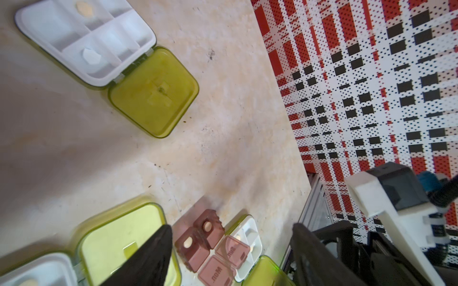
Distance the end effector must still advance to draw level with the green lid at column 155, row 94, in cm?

about 13.4 cm

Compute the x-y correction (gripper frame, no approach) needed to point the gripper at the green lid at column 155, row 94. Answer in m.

left by 0.091 m; up by 0.047 m

